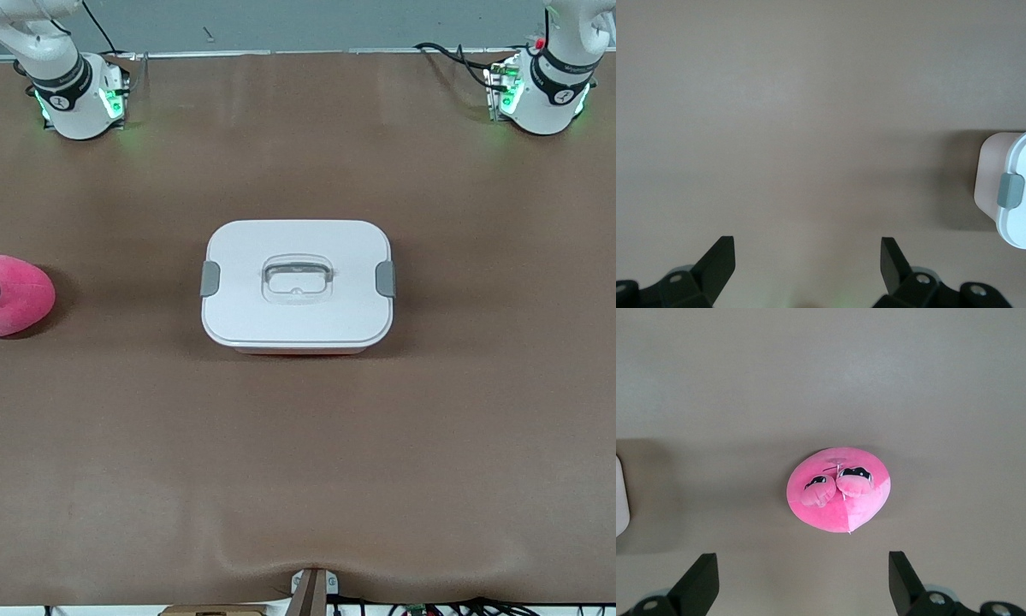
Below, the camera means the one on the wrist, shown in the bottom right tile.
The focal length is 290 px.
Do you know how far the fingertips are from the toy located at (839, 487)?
approximately 274 mm
